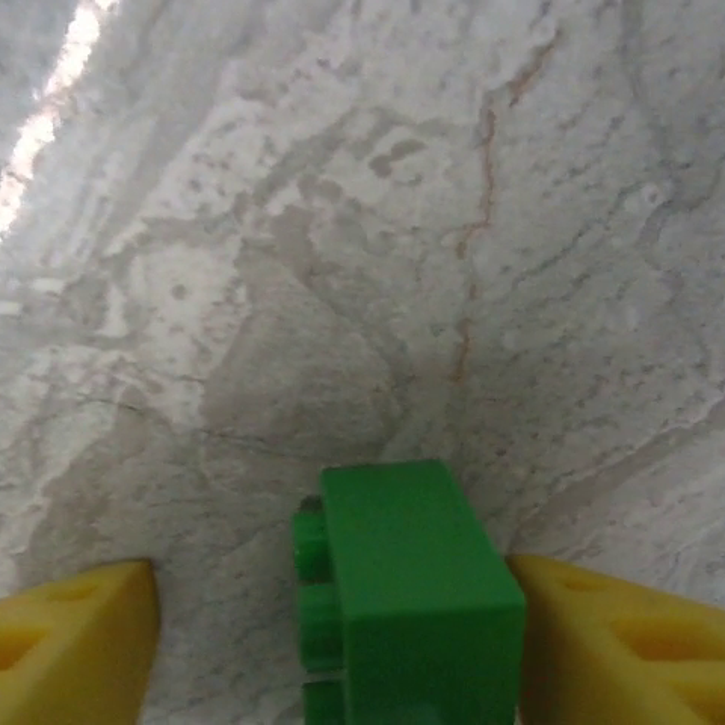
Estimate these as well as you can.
Q1. How far left/right must the TCP travel to sit in line with the green brick at pixel (x=416, y=606)? Roughly is fine. Use a full sentence.
A1. To line the gripper up with the green brick at pixel (x=416, y=606), it needs to move 0.01m right.

